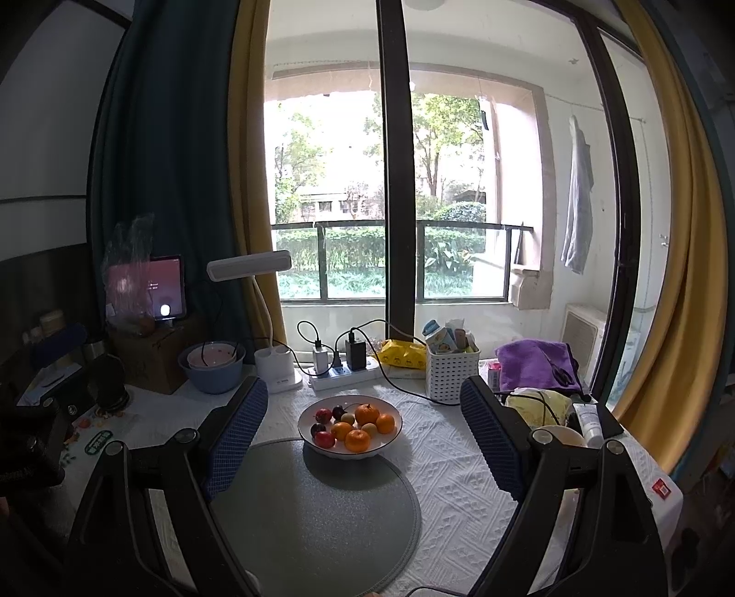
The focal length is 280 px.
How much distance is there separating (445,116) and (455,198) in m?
0.682

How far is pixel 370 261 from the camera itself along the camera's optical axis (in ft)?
7.021

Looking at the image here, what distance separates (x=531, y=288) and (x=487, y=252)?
47.5cm

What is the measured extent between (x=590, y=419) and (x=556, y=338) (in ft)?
7.101

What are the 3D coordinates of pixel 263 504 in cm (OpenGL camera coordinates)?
(-13.4, -27.6, -29.2)

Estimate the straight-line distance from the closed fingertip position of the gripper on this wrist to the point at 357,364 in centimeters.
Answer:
52.4

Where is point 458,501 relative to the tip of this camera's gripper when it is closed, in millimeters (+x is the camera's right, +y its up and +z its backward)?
(127, -233, -162)

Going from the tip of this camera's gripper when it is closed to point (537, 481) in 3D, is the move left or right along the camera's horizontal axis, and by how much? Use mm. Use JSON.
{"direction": "right", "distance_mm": 46}

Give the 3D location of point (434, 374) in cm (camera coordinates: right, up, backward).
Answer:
(13.6, -14.2, -51.4)

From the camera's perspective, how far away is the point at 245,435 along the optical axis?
3.64 inches

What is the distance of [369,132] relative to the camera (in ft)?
5.731

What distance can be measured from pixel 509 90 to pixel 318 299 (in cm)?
240.1

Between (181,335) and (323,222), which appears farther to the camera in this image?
(323,222)

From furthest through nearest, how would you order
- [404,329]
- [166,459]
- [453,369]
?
[404,329] > [453,369] > [166,459]

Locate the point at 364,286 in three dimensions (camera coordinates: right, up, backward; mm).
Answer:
(8, 107, -2193)

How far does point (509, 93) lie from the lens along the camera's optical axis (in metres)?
1.623

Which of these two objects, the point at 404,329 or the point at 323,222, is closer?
the point at 404,329

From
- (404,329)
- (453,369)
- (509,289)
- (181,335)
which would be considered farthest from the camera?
(509,289)

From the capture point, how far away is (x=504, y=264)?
2.152m

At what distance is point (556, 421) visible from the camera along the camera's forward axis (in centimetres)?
34.4

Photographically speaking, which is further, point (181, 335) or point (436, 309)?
point (436, 309)

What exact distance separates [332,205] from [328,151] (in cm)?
40.5

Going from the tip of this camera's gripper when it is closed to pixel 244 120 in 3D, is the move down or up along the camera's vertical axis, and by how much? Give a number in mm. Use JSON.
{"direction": "up", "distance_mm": 416}

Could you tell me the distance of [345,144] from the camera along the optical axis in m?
1.786

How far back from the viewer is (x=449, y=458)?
1.237ft

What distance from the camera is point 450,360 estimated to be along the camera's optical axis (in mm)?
502

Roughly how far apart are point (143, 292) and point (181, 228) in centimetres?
19.7
